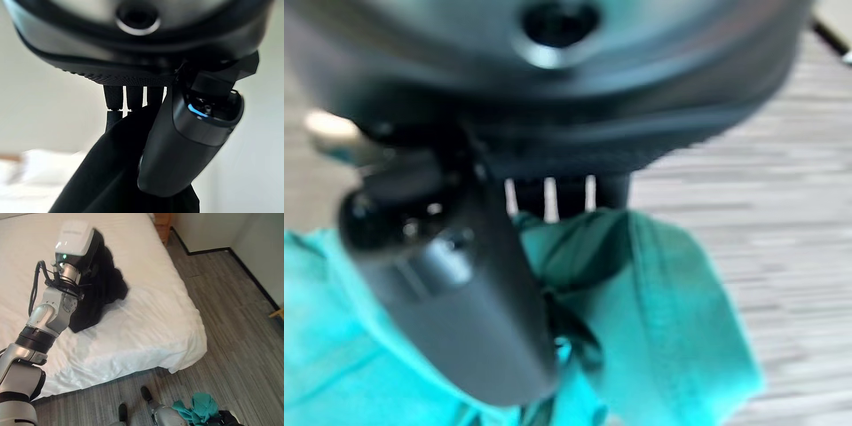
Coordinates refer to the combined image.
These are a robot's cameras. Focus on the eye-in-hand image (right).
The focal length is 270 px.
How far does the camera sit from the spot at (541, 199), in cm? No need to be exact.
approximately 14 cm

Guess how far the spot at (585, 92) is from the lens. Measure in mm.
approximately 51 mm

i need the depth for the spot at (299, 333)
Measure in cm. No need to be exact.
approximately 11 cm

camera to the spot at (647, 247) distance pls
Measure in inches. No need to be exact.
approximately 4 in

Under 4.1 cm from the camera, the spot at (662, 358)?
no

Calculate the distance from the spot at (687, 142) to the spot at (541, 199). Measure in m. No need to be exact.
approximately 0.09 m

